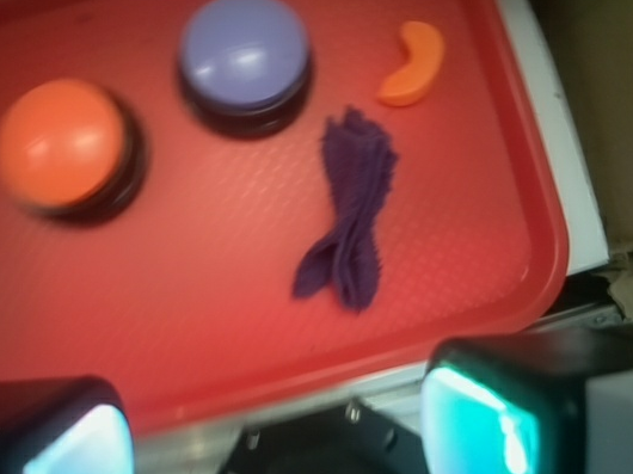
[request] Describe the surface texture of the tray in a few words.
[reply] fine raised woven-like pattern
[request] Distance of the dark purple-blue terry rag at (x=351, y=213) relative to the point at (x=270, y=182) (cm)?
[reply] 5.6 centimeters
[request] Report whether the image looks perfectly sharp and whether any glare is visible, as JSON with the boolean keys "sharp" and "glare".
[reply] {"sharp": false, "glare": true}
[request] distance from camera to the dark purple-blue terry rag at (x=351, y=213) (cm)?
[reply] 24.9 centimeters
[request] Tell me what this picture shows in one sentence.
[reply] A gripper camera looks down on a red tray holding a purple-topped button, an orange-topped button, a small curved orange object and a crumpled dark purple cloth.
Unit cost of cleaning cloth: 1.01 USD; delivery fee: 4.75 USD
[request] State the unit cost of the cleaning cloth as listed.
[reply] 1.01 USD
